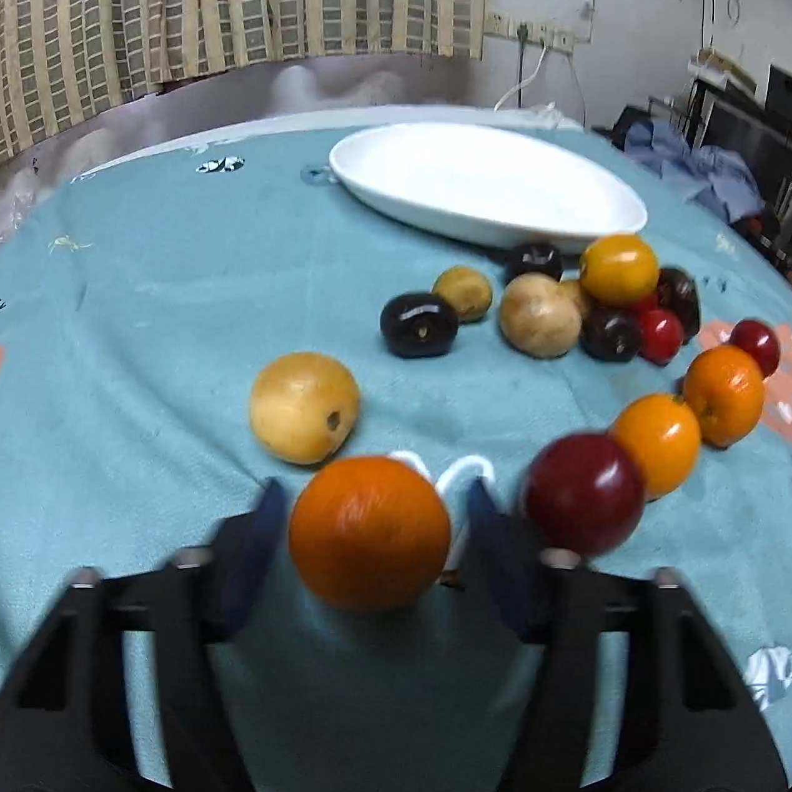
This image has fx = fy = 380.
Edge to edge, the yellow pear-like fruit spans 3.6cm.
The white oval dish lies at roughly 29.4cm from the camera.
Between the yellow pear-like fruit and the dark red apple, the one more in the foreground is the dark red apple.
